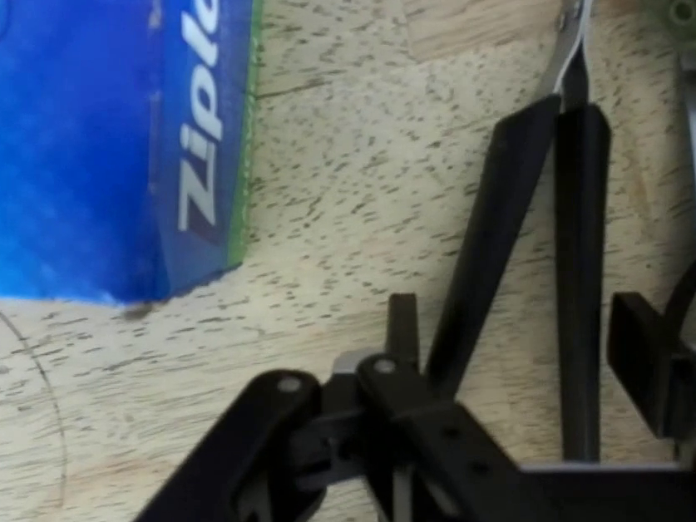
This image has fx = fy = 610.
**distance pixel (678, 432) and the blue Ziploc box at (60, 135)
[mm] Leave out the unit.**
132

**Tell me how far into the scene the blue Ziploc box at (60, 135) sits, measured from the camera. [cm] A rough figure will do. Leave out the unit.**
9

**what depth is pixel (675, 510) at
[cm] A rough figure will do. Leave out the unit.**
8

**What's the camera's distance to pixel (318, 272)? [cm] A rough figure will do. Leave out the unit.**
17

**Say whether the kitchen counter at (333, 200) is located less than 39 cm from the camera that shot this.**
yep

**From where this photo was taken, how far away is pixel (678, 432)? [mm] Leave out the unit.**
128

